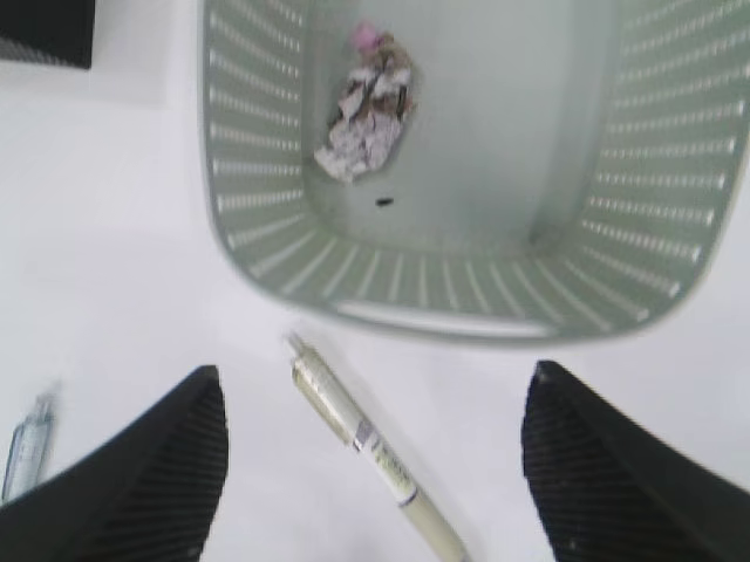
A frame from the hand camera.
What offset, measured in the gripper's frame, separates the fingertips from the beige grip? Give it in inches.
right 0.9; down 5.4; forward 3.6
